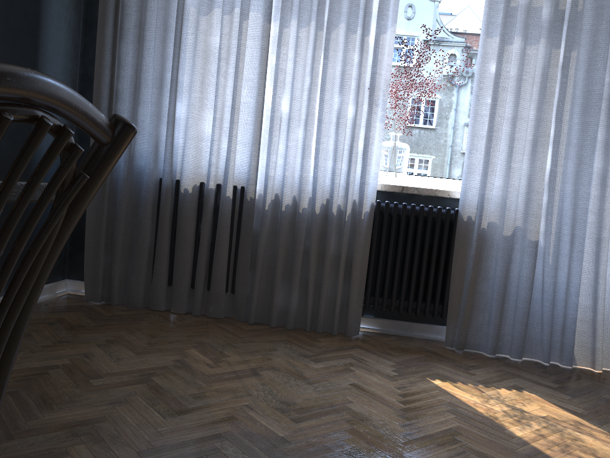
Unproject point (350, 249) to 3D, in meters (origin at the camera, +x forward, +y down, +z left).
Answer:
(2.98, 0.11, -0.24)

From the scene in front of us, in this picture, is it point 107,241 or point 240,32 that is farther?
point 107,241

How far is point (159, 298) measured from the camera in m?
3.08

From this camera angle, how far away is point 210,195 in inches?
119

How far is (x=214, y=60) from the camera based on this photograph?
3.02m

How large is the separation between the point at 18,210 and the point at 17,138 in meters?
2.64

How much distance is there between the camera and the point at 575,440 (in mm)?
1877

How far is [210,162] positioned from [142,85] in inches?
22.7

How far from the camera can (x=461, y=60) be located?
10.5 feet

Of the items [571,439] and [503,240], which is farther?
[503,240]

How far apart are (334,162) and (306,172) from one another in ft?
0.52

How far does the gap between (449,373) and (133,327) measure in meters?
1.53

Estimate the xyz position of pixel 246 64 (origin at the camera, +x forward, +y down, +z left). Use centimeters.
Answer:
(300, -89, 31)

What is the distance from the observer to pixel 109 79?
10.0ft

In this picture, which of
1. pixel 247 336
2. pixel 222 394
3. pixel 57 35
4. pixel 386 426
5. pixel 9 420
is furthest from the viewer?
pixel 57 35

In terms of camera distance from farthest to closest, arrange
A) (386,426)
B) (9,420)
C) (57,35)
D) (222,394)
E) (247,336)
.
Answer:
(57,35) > (247,336) > (222,394) > (386,426) > (9,420)

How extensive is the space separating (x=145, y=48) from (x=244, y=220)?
1.08 m

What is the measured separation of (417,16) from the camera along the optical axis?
10.6 ft

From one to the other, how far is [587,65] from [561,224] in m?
0.80

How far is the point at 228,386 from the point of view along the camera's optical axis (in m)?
2.06

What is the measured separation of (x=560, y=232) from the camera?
2804 mm

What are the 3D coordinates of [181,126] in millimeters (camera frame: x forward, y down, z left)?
(3057, -562, 681)

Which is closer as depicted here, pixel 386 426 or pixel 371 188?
pixel 386 426
